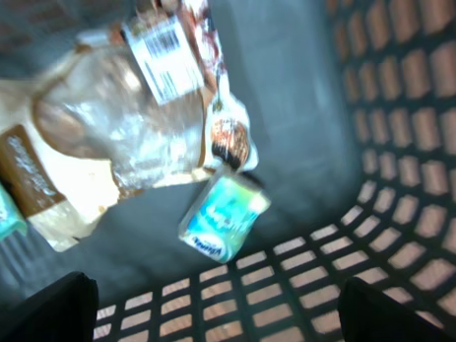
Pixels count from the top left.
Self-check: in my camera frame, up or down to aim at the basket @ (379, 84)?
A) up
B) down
A
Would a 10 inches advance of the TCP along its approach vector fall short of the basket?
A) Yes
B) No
B
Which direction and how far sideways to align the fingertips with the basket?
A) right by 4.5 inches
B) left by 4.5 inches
A
